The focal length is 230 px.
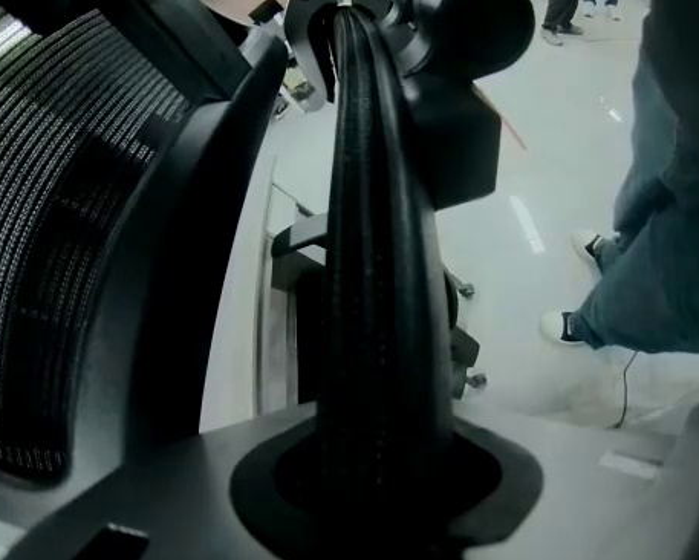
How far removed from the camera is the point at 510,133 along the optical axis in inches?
41.46

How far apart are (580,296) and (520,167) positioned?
2.419 ft

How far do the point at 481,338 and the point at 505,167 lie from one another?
931 mm

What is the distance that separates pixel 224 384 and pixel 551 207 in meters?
1.481

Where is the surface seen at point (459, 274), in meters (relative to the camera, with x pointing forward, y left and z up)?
(1.019, -0.520, 0.026)

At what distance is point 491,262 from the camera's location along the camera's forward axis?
0.951m

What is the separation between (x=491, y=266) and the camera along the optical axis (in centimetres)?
94.6

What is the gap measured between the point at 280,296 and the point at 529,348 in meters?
1.142

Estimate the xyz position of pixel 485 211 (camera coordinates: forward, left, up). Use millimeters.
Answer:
(1028, -683, 350)

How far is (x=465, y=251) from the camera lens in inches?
40.71

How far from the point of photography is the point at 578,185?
2.560 feet

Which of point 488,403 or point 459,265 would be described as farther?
point 459,265

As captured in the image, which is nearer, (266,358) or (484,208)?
(266,358)

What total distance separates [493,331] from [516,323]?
104mm

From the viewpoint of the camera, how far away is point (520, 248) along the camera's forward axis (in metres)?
0.888

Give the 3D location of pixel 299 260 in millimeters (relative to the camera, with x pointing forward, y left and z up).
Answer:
(905, 199, 75)

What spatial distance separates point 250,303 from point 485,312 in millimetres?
918

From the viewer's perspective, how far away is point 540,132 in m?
0.947

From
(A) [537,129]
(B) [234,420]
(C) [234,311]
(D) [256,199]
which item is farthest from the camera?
(A) [537,129]

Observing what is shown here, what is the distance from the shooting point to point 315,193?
5.763ft

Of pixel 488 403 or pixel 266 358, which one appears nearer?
pixel 266 358

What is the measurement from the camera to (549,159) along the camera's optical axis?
890 millimetres

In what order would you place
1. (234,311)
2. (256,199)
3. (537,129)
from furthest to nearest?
(537,129) → (256,199) → (234,311)
